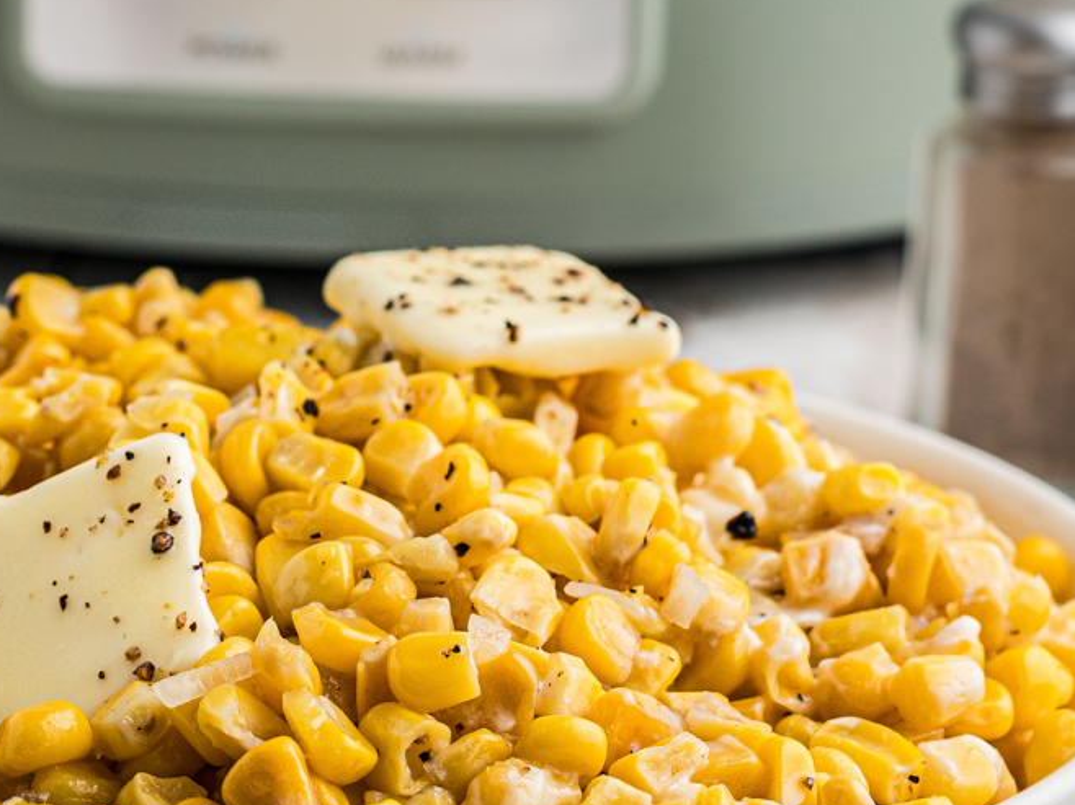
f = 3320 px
Of the point at x=149, y=124 and the pile of corn kernels, the camera is closer to the pile of corn kernels.
Of the pat of butter located at x=500, y=309 and the metal shaker lid located at x=1044, y=56, the camera is closer to the pat of butter.
Of the point at x=829, y=526 and the point at x=755, y=275, the camera is closer to the point at x=829, y=526.
Seen from the camera, the point at x=1041, y=288 lies at a depth of 580 mm.
The straight-line distance between the pile of corn kernels located at x=353, y=609 and the pat of butter located at x=500, y=309 is 54 mm.
The distance separating the metal shaker lid located at x=1044, y=56 and the point at x=829, y=526 is roughly 165 mm.
The distance of the point at x=755, y=275 from the point at x=1041, y=288 is about 90 mm.
